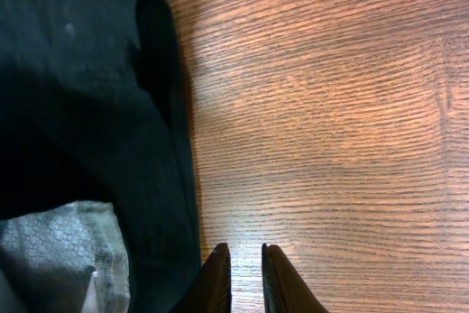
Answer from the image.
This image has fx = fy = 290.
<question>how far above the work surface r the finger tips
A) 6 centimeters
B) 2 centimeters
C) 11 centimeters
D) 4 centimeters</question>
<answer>A</answer>
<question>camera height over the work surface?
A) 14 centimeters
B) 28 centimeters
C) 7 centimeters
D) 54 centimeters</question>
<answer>A</answer>
